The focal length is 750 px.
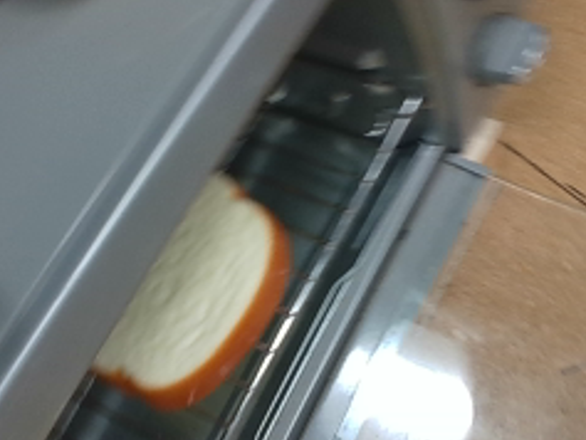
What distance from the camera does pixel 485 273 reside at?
0.458 m

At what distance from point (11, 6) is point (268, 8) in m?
0.102

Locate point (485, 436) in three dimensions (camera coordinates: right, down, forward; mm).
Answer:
(105, 118, 412)

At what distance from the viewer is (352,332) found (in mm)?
381

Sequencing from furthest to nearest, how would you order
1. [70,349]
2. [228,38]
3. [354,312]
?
[354,312], [228,38], [70,349]

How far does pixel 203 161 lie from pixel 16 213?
0.207 ft

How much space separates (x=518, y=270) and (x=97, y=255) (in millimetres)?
295

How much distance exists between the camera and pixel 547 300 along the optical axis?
44.1 cm

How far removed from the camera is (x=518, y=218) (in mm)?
470

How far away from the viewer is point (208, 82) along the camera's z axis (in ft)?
0.832

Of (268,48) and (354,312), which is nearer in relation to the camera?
(268,48)

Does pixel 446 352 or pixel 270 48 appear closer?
pixel 270 48

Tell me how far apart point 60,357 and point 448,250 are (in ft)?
0.762

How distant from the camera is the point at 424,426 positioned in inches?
16.62

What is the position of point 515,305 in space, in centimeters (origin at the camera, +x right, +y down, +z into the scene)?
(13.0, 5.0, 44.4)

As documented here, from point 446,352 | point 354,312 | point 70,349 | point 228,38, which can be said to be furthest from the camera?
point 446,352

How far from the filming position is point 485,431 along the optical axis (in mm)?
413

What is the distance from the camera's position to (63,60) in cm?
26.9

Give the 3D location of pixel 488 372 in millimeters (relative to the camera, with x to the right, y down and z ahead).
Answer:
(110, 86, 429)

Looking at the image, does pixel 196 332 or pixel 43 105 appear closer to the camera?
pixel 43 105

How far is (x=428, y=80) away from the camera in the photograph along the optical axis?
36.4 cm

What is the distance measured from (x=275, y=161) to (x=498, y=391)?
0.180 m

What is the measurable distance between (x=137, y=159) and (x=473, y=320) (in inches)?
10.51
